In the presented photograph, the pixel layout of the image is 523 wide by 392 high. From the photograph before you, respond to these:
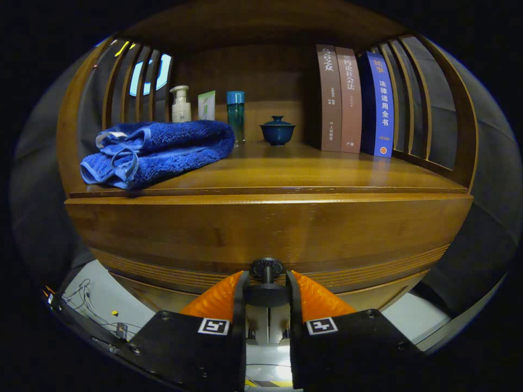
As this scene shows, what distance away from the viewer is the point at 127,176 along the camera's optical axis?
0.11m

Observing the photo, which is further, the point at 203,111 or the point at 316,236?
the point at 203,111

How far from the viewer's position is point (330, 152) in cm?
27.3

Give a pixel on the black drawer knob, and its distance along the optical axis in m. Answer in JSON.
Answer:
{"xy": [267, 269], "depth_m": 0.131}

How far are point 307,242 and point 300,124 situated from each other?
38.6 cm

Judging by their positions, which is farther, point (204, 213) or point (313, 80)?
point (313, 80)

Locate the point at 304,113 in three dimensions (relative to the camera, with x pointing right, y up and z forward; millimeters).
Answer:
(106, 243, 401)

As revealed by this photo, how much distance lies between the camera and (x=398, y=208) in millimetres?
113

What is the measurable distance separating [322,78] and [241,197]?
0.28 metres

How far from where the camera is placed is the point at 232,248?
0.13 m

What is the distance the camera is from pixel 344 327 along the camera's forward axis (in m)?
0.05

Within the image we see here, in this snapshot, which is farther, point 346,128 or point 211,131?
point 346,128

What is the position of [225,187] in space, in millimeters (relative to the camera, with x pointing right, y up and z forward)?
(-25, 7, 125)

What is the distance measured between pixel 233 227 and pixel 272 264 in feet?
0.16

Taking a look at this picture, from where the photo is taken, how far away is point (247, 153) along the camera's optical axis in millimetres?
260

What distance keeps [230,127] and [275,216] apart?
0.19m

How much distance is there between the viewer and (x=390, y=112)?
22.0cm

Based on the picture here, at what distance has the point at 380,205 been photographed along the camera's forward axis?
4.42 inches
